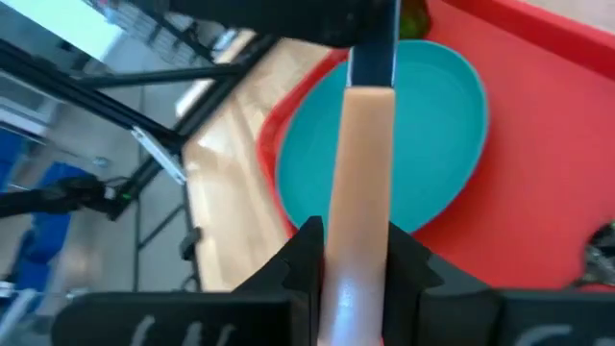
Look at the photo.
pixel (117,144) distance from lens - 3.671 meters
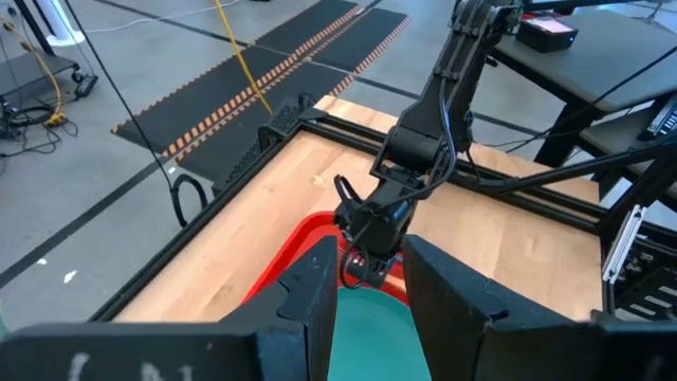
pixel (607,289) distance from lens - 0.627 meters
